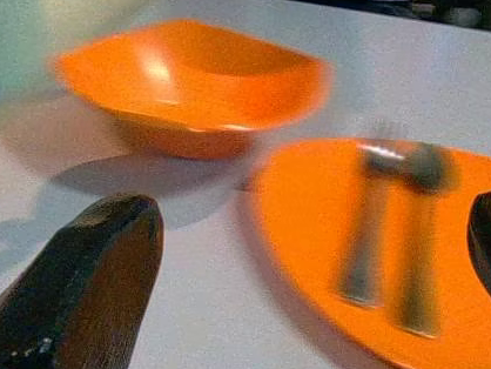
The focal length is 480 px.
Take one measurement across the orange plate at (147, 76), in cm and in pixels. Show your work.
Actual size ≈ 17.5 cm
Edge pixels: (66, 53), (296, 119)
Size in the image = √((296 − 66)² + (119 − 53)²) = 239 px
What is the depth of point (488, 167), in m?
0.36
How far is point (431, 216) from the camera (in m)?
0.31
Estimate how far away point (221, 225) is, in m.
0.29
